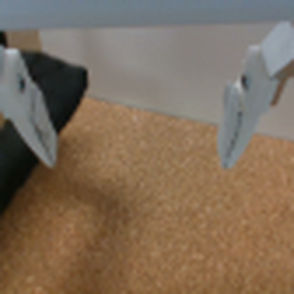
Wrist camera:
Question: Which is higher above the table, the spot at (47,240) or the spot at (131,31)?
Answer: the spot at (131,31)

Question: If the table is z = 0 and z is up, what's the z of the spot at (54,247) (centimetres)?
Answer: 0.0 cm

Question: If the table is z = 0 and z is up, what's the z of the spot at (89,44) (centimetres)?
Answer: 7.8 cm

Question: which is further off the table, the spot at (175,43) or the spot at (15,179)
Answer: the spot at (15,179)

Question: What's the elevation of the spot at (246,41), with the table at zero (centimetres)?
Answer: 11.7 cm

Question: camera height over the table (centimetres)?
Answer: 30.5 cm

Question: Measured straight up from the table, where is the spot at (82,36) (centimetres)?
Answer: 8.6 cm

